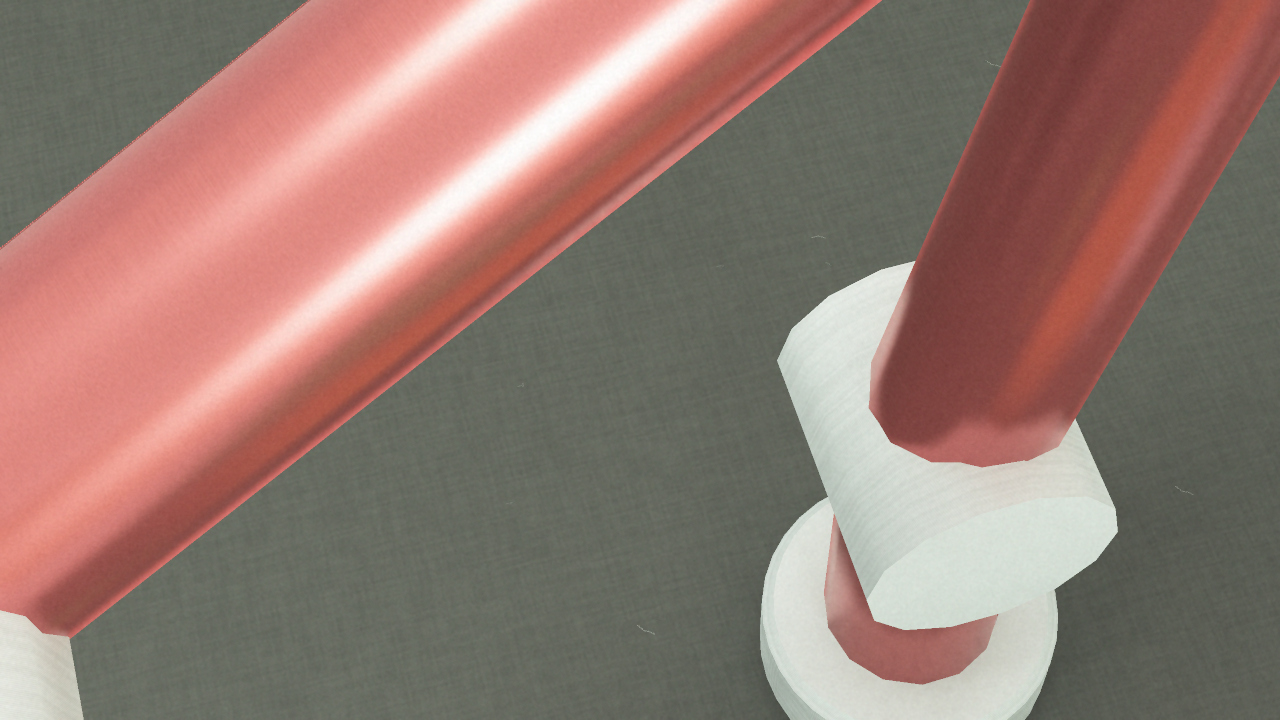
How much greater is the camera distance to point 1251,708 than to point 404,229? (Unit: cm) No need to be exact. Format: JSON -> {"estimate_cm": 45}
Depth estimate for point 1203,318, please. (Unit: cm) No need to be exact. Format: JSON -> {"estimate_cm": 91}
Guess how far point 945,587 is from the lens. (Unit: cm) No need to be exact. Format: JSON -> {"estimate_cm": 69}
Using depth, how far is point 945,587 from point 282,208? (Unit: cm) No need to be exact. Format: JSON -> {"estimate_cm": 37}
Say the depth of point 955,321. (Unit: cm) No need to be exact. Format: JSON -> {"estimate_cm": 62}
What is the depth value of point 43,248? (Unit: cm) No need to be exact. Format: JSON -> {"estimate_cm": 38}
How far does point 282,208 lie from the point of view of this shot? (Unit: cm) No need to be exact. Format: JSON -> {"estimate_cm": 37}
